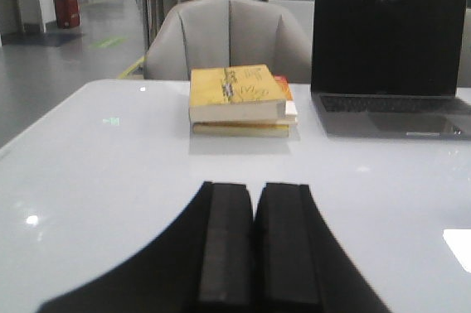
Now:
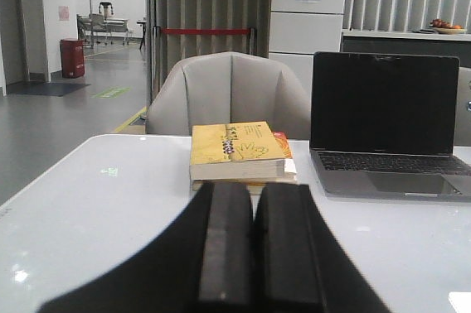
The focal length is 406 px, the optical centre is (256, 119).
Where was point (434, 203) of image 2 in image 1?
[435, 142]
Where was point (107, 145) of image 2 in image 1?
[105, 91]
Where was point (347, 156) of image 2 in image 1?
[349, 99]
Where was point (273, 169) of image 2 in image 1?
[273, 111]
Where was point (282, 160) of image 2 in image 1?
[282, 102]
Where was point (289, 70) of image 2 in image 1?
[290, 14]
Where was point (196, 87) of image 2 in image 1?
[194, 32]
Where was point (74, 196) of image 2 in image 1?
[74, 140]
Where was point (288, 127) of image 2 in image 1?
[288, 71]
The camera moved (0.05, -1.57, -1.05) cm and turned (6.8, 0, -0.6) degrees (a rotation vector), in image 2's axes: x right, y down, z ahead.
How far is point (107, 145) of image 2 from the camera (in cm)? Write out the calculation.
Same point in image 1: (105, 91)
Lens distortion: small
With the camera's turn undone = (105, 91) rotated by (-6.8, 0, 0.6) degrees = (105, 138)
Shift in y = 138 - 145 = -7 px, too small to triangulate
Estimated depth ≈ 86.3 cm
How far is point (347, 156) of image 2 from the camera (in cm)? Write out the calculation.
Same point in image 1: (349, 99)
Lens distortion: small
With the camera's turn undone = (349, 99) rotated by (-6.8, 0, 0.6) degrees = (349, 148)
Shift in y = 148 - 156 = -8 px, too small to triangulate
Estimated depth ≈ 81.6 cm
